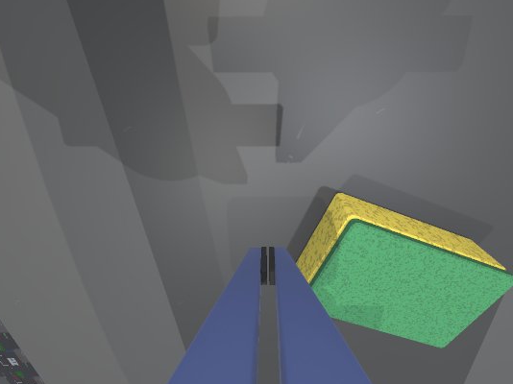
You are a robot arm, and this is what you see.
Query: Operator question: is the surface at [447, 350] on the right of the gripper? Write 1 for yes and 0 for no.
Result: 1
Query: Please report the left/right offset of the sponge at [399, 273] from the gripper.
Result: 79 millimetres to the right
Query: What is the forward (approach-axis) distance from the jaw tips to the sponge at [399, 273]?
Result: 30 millimetres
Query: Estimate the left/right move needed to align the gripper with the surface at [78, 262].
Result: 154 millimetres to the left
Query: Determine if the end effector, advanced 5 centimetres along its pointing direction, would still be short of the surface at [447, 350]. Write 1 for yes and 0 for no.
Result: 1
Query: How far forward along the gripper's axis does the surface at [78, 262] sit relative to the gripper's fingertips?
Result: 75 millimetres
